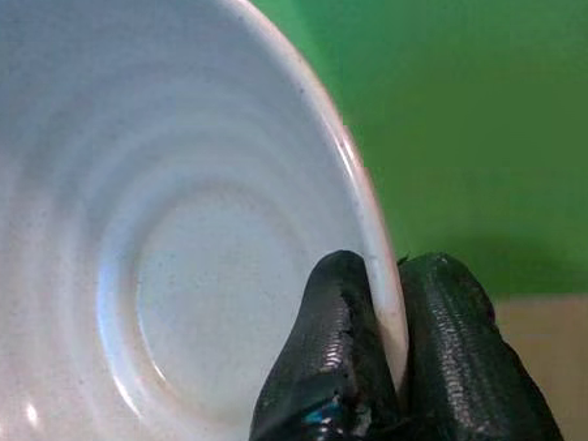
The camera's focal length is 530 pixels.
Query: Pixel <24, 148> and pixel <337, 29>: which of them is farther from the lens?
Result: pixel <337, 29>
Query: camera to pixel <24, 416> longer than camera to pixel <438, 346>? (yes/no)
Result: yes
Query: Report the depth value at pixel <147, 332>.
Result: 16.1 centimeters
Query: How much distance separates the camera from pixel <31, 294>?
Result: 16.8 centimeters
